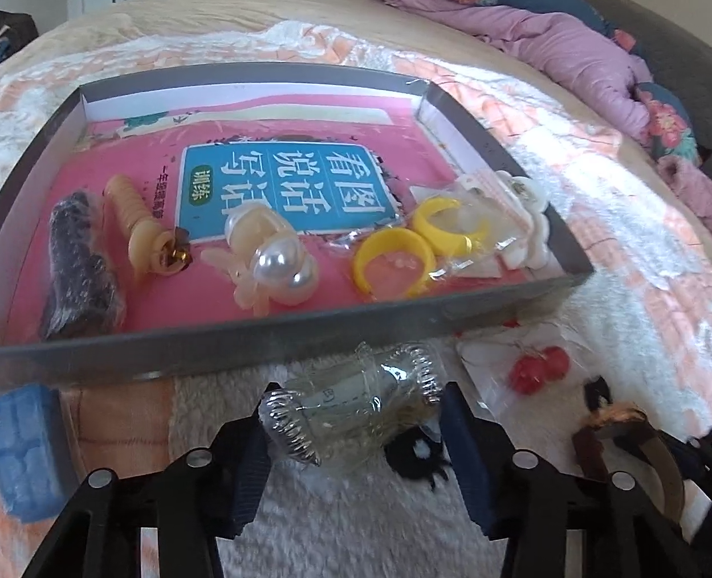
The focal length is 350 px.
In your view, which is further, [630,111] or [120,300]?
[630,111]

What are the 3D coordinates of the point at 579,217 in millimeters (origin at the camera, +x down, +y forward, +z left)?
(-61, 243, -183)

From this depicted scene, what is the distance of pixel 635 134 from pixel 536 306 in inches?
38.04

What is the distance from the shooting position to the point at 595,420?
0.12m

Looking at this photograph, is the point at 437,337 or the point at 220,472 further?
the point at 437,337

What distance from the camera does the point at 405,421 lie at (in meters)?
0.11

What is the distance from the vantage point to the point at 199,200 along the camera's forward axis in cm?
16.6

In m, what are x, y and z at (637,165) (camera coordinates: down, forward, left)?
(-0.251, 0.492, -0.546)

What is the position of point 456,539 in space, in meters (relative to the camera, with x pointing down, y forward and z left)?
(0.088, 0.097, -0.035)

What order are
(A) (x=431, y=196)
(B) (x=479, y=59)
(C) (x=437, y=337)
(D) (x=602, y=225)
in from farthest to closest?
(B) (x=479, y=59) > (D) (x=602, y=225) > (A) (x=431, y=196) > (C) (x=437, y=337)

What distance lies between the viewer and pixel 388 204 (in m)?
0.20

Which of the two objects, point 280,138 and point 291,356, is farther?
point 280,138

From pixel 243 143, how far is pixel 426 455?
200mm

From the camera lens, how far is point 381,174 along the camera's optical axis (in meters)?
0.21

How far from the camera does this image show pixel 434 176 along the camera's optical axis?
0.23 meters

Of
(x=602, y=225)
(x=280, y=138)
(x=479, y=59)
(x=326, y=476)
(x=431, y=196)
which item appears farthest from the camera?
(x=479, y=59)

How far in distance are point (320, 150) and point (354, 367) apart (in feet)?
0.51

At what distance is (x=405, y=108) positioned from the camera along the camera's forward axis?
0.935 feet

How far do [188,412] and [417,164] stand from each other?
0.21m

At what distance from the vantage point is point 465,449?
83 millimetres

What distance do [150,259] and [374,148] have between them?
16.9 cm

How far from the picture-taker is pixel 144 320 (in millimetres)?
123

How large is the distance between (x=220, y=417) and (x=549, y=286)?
0.472 feet
